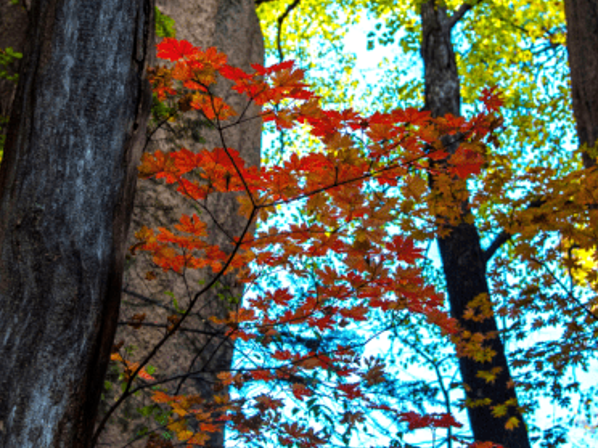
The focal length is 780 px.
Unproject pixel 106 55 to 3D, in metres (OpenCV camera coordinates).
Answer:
(-0.70, -0.62, 2.77)

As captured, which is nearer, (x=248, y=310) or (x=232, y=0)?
(x=248, y=310)

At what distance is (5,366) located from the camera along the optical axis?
92.9 inches

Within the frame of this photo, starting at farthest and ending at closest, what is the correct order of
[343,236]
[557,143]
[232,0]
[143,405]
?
[557,143], [232,0], [143,405], [343,236]

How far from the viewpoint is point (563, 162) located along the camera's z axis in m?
11.6

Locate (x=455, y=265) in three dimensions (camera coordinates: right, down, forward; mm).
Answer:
(1648, 421, 8434)

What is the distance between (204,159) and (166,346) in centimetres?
261

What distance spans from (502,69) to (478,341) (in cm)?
854

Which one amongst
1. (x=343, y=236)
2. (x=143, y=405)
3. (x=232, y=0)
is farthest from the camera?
(x=232, y=0)

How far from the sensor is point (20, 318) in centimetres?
240

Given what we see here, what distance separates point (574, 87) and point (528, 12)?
682cm

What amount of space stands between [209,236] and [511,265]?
189 inches

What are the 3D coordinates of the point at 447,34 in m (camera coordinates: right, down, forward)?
(1.84, -2.36, 9.60)

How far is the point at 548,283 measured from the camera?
5277 millimetres

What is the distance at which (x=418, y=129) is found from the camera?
194 inches

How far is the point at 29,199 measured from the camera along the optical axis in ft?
8.34

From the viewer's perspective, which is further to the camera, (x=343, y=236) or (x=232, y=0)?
(x=232, y=0)

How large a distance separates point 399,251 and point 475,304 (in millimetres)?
1834

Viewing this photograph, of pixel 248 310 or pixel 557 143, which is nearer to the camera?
pixel 248 310

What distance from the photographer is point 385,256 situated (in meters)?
4.73

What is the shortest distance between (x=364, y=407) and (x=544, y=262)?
1.49 meters

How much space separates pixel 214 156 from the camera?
3.78 meters

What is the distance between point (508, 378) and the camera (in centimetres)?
759
